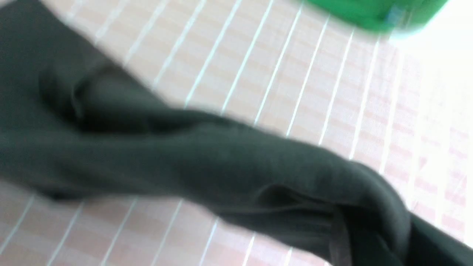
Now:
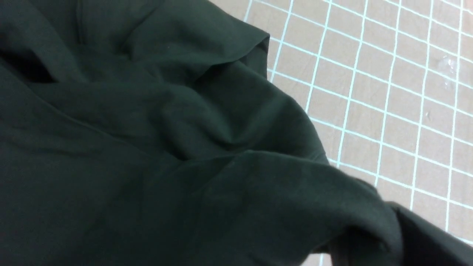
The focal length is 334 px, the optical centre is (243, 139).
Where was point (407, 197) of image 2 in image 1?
out of view
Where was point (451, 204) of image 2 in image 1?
out of view
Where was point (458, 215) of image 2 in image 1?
out of view
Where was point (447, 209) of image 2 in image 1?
out of view
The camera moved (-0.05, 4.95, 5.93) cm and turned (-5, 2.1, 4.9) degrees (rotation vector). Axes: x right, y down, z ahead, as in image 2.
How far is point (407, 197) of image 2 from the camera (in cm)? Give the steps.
Match in image 1: out of view, so can't triangulate
Depth ≈ 39.3 cm
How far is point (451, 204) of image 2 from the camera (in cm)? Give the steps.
Match in image 1: out of view, so can't triangulate
Depth ≈ 40.7 cm
